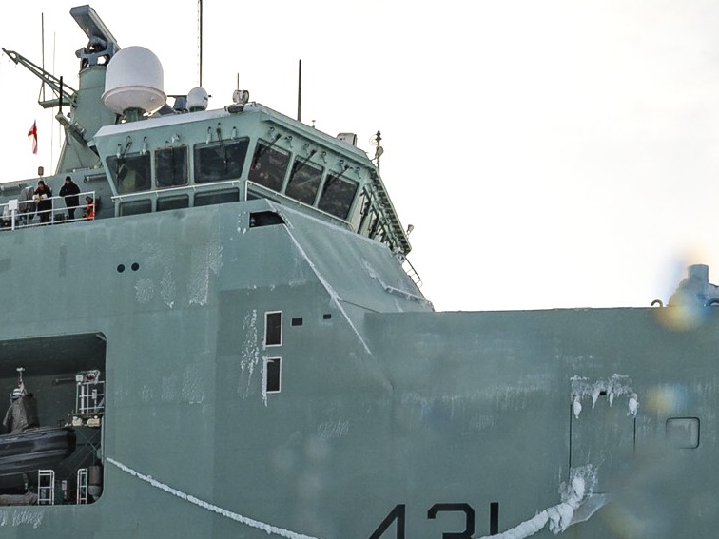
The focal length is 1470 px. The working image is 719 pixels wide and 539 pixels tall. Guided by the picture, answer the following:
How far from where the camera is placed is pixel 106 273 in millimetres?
15729

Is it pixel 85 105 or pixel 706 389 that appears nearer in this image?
pixel 706 389

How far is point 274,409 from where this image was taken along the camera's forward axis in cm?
1481

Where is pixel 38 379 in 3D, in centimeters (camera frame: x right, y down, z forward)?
(-407, 139, 1827)

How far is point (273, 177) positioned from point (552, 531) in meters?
5.29

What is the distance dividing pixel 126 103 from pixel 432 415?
6225 mm

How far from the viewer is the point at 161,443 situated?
15099 millimetres

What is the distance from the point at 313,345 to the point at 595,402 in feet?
9.19

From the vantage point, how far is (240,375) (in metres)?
15.0

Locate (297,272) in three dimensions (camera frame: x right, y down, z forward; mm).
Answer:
(-655, 28, 15070)

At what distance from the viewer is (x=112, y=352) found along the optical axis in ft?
50.8

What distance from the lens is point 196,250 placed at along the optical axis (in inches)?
609

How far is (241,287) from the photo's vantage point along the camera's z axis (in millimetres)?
15204

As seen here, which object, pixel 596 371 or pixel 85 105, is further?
pixel 85 105

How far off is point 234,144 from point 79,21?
506 cm

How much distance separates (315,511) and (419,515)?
104 cm

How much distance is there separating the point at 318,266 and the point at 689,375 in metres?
3.76

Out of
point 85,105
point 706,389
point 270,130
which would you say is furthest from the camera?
point 85,105

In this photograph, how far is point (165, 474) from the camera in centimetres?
1502

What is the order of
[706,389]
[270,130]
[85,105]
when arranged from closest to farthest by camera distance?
[706,389] → [270,130] → [85,105]

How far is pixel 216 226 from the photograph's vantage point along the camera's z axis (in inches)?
610

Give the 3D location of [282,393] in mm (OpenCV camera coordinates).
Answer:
(-787, 1245, 14824)
